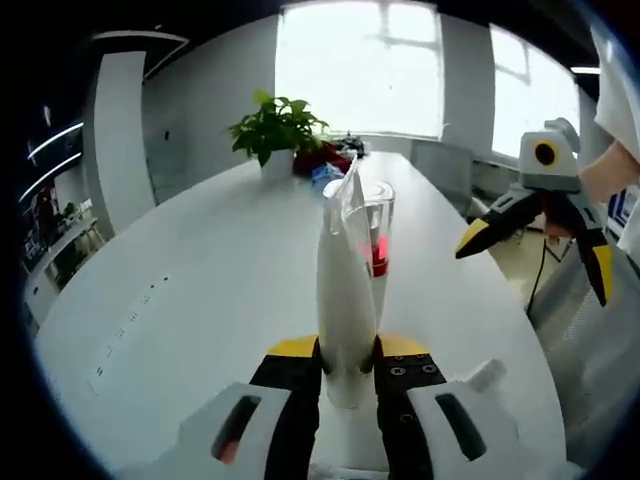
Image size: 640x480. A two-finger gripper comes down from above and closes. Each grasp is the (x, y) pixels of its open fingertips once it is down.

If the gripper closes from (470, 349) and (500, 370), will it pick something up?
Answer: No

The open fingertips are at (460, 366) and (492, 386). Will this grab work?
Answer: Yes

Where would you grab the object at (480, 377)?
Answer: [[462, 369], [487, 393]]

